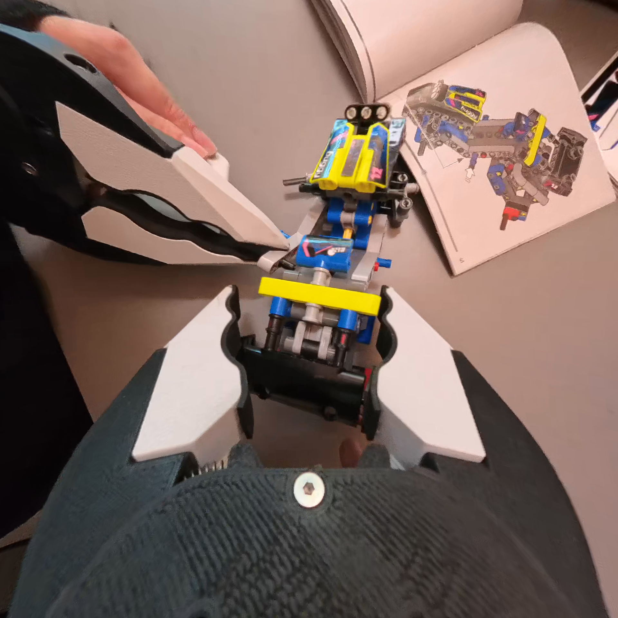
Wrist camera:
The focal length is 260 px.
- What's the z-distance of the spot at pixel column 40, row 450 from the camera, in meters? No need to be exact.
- about 0.19 meters
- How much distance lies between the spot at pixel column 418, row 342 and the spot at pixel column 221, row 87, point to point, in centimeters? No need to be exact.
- about 23 centimeters
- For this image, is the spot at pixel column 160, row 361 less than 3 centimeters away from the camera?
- no
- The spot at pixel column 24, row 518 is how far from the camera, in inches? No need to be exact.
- about 8 inches
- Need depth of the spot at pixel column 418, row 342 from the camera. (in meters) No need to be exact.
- about 0.09 meters
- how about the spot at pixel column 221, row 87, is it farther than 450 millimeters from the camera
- no
